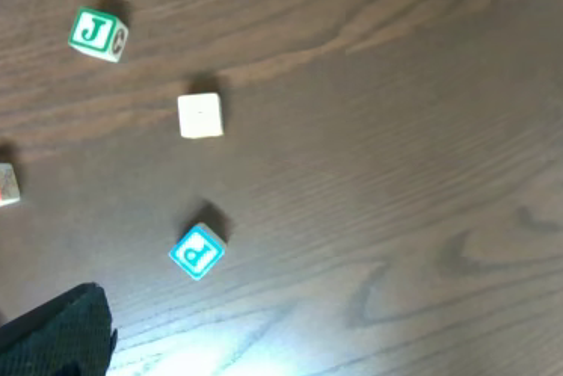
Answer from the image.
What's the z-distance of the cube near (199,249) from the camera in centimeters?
About 36.9 cm.
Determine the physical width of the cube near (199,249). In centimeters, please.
About 3.1 cm.
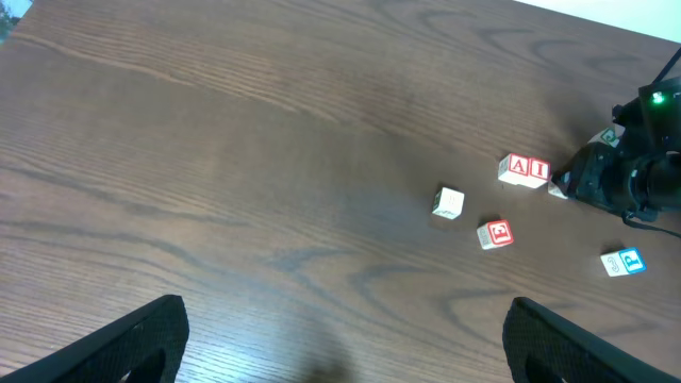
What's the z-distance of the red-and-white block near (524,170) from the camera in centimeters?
About 48.0 cm.
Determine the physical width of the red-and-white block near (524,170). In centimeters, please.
About 3.9 cm.
